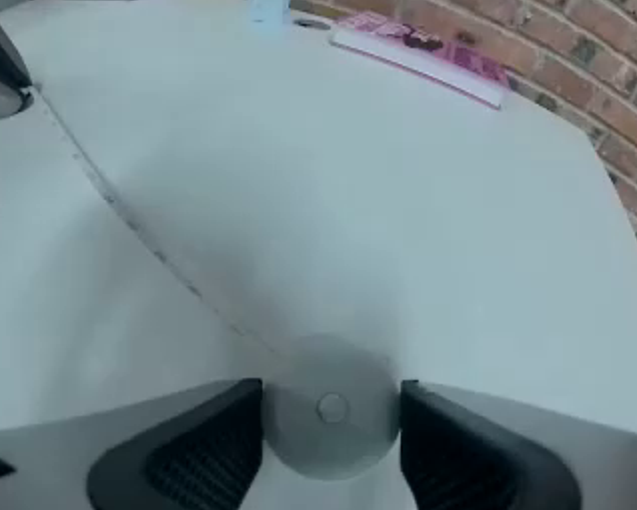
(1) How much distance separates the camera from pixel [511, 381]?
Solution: Approx. 13.5cm
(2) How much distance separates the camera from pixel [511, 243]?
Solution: Approx. 19.1cm
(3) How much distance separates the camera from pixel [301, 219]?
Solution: Approx. 17.3cm
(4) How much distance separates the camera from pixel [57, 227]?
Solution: Approx. 14.3cm
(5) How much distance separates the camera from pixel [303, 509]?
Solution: Approx. 9.6cm
